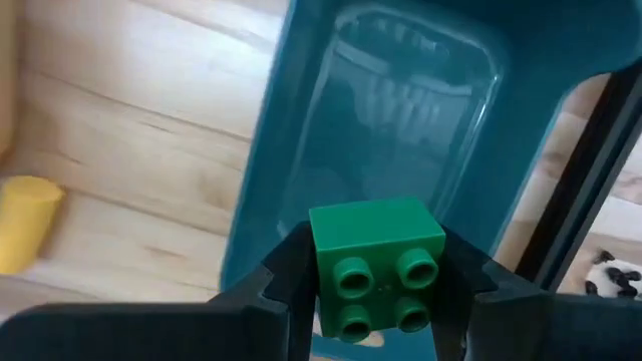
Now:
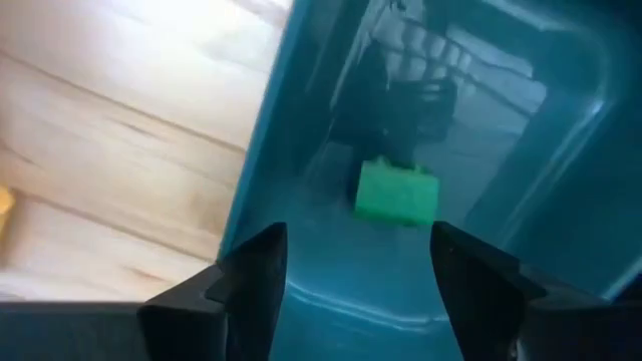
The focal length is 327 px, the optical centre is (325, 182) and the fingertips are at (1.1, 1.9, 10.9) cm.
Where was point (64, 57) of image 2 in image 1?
[102, 81]
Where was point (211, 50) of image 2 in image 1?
[208, 64]
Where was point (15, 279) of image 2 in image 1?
[59, 268]
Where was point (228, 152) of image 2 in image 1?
[226, 139]
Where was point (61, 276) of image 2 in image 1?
[96, 261]
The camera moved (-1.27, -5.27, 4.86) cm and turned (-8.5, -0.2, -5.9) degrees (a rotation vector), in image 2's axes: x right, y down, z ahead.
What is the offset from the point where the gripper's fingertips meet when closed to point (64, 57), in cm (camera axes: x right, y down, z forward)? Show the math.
Match in image 1: (102, 81)
Lens distortion: small
Without the rotation = (102, 81) rotated by (8.5, 0.2, 5.9) degrees = (104, 1)
Parallax in y = 1 − 57 = -56 px
Pixels from centre = 1 − 182 = -181 px
Depth = (focal length × move down − pixels from centre × move ahead) / parallax = (327 × (-5.27) − (-181) × 4.86) / (-56) = (-1723.29 − (-879.66)) / (-56) = -843.63 / (-56) = 15.1 cm
Right of the camera ≈ -12.3 cm
Down from the camera ≈ -5.8 cm
Offset = (right, down, depth) − fingertips = (-12.3, -5.8, 15.1) − (1.1, 1.9, 10.9) = (-13.4, -7.7, 4.2) cm
Would closing now pinch that exact spot? no
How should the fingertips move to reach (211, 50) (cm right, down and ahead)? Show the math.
Match in image 1: (208, 64)
Lens distortion: small
Without the rotation = (208, 64) rotated by (8.5, 0.2, 5.9) degrees = (217, -7)
Parallax in y = -7 − 50 = -57 px
Pixels from centre = -7 − 182 = -189 px
Depth = (focal length × move down − pixels from centre × move ahead) / parallax = (327 × (-5.27) − (-189) × 4.86) / (-57) = (-1723.29 − (-918.54)) / (-57) = -804.75 / (-57) = 14.1 cm
Right of the camera = (x − centre x) × depth / focal length = (211 − 325) × 14.1 / 327 = -4.9 cm
Down from the camera = (y − centre y) × depth / focal length = (50 − 182) × 14.1 / 327 = -5.7 cm
Offset = (right, down, depth) − fingertips = (-4.9, -5.7, 14.1) − (1.1, 1.9, 10.9) = (-6.0, -7.6, 3.2) cm
Would closing now pinch that exact spot? no
